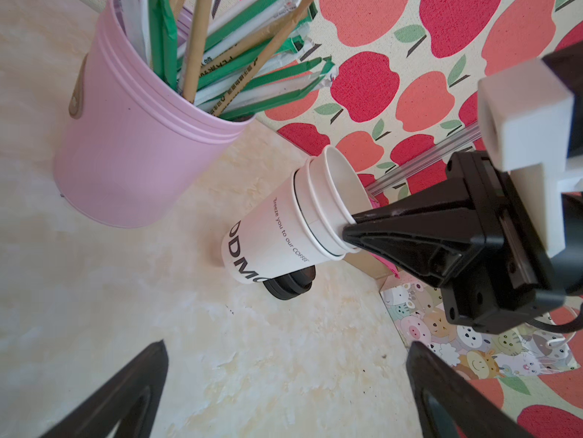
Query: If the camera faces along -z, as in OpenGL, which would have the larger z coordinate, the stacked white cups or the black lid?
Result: The stacked white cups.
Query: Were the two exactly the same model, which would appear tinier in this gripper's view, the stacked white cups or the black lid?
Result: The black lid.
